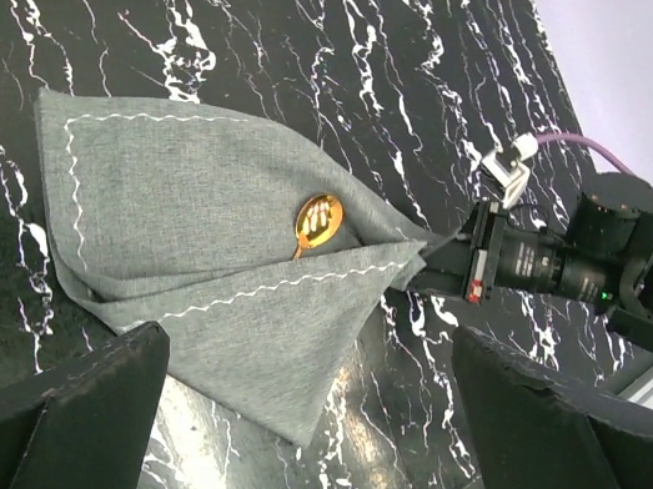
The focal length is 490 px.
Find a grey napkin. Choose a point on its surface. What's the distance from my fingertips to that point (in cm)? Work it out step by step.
Where the fingertips would meet: pixel (312, 334), depth ≈ 14.9 cm
Grey napkin: pixel (174, 198), depth ≈ 41.4 cm
Ahead = object depth - fingertip depth = 41.4 - 14.9 = 26.5 cm
Right of the fingertips ≈ -12.1 cm
Down from the fingertips ≈ -8.1 cm
Distance = √(ahead² + right² + down²) = √(26.5² + (-12.1)² + (-8.1)²) = 30.2 cm
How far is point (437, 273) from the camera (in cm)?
48.6
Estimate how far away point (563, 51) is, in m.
0.763
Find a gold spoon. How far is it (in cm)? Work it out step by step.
Position in the image: (319, 222)
Edge pixels: (303, 207), (323, 242)
Size in pixels = √((323 - 303)² + (242 - 207)²) = 40 px
Real size ≈ 3.8 cm
Distance = focal length × real size / size in pixels = 490 × 3.8 / 40 = 46.5 cm
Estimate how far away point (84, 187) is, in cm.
38.0
